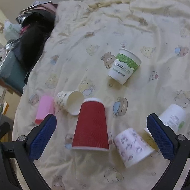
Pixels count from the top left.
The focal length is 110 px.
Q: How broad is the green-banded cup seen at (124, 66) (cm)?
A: 5.9
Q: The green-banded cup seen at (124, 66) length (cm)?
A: 8.3
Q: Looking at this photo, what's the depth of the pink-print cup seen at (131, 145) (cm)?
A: 17.6
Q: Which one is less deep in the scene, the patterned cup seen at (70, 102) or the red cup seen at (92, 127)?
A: red cup
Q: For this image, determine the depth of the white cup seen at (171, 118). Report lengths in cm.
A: 16.9
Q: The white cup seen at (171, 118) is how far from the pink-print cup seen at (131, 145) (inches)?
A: 3.5
